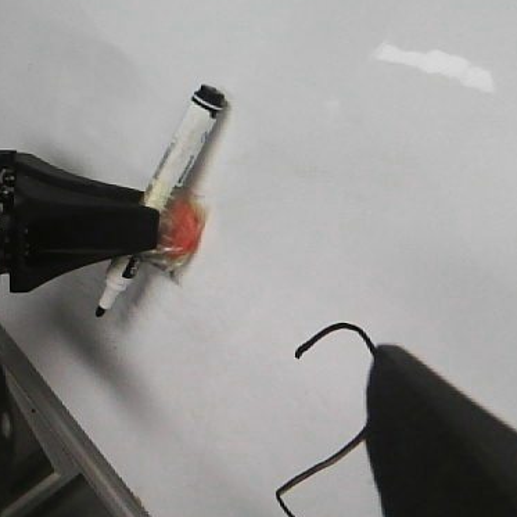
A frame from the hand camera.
gripper axis vs the marker at (190,137): inside 2 cm? Write 1 for yes and 0 for no.
1
Let me know the depth of the marker at (190,137). [centimetres]
32.8
What's the along-axis gap between the gripper tips and the glossy pale whiteboard at (412,182)? [centimetres]
14.4
Where does the glossy pale whiteboard at (412,182) sit, left or right, with respect to the gripper?
right
